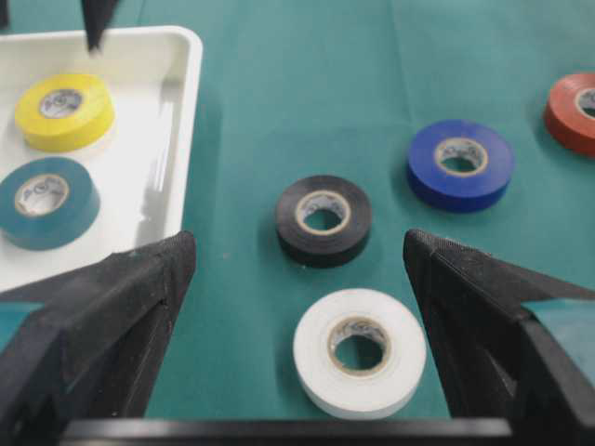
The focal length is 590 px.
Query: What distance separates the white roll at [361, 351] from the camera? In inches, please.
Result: 14.2
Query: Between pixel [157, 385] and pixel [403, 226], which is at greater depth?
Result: pixel [403, 226]
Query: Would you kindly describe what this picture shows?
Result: Several rolls of coloured tape are on a teal-green surface, some of them in a white tray, with dark gripper fingers at the edge of the view.
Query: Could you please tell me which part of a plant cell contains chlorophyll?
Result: The chloroplasts.
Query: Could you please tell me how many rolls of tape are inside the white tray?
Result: There are two rolls of tape inside the white tray.
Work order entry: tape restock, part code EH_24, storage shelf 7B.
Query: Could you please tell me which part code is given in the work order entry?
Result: The part code given is EH_24.
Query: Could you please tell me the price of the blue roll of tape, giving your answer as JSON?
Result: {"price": null, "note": "The price cannot be told from the photo."}
